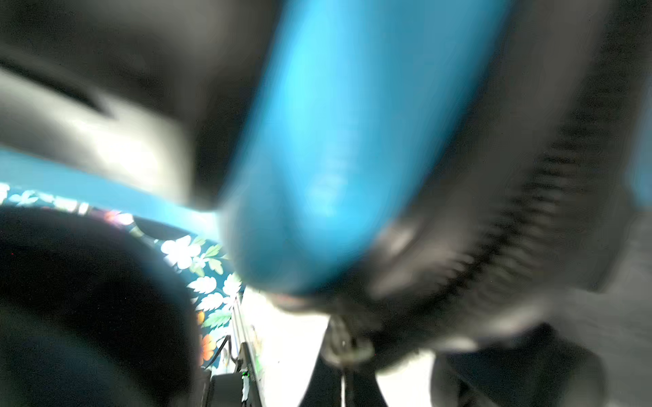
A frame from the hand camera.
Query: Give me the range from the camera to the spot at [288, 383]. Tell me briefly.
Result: About 322 mm from the camera.
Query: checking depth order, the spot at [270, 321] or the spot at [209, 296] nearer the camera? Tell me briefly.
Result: That's the spot at [270, 321].
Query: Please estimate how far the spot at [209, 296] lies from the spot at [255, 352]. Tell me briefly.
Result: About 308 mm, straight-line.
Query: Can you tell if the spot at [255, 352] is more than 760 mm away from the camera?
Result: No.
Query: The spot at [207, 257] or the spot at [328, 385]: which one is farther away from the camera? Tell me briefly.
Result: I'd go with the spot at [207, 257].
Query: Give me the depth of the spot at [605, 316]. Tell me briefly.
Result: It's roughly 94 mm from the lens.
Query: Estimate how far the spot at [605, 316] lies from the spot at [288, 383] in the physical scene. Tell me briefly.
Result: About 355 mm.
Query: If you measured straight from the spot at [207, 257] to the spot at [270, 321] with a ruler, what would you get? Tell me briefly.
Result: I'd say 368 mm.
